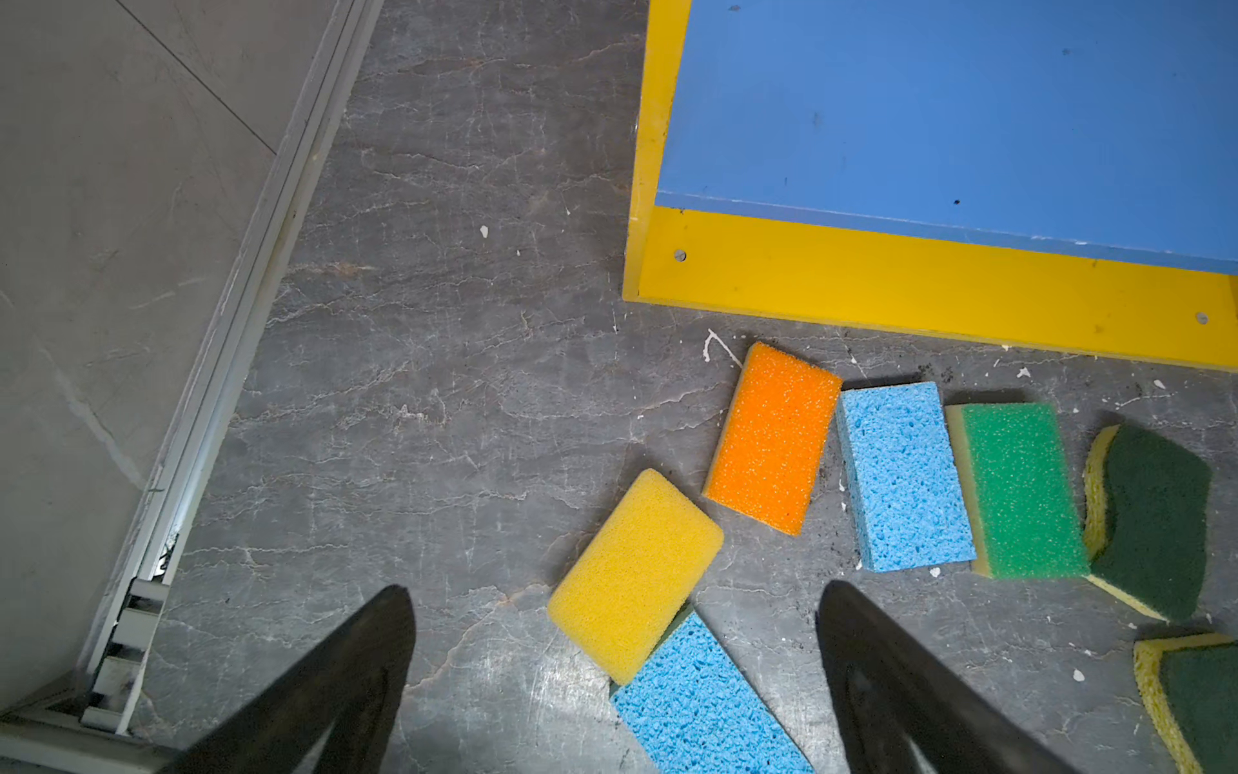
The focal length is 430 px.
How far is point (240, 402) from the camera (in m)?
0.328
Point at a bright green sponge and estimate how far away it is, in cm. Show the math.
Position in the image: (1003, 436)
Edges: (964, 500), (1068, 481)
Span in the image = sqrt((1068 - 964)^2 + (500 - 481)^2) = 106 px
Physical span ≈ 7.4 cm
Depth = focal length * physical span / span in the image = 430 * 7.4 / 106 = 30.0 cm
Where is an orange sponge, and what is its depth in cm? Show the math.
Position in the image: (767, 458)
Edges: (750, 516), (800, 361)
Span in the image = sqrt((800 - 750)^2 + (516 - 361)^2) = 163 px
Physical span ≈ 11.3 cm
Depth = focal length * physical span / span in the image = 430 * 11.3 / 163 = 29.8 cm
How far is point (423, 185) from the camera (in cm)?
36.9
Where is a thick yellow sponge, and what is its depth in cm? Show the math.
Position in the image: (621, 595)
Edges: (590, 543), (679, 608)
Span in the image = sqrt((679 - 590)^2 + (608 - 543)^2) = 110 px
Physical span ≈ 7.0 cm
Depth = focal length * physical span / span in the image = 430 * 7.0 / 110 = 27.4 cm
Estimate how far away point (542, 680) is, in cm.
29.5
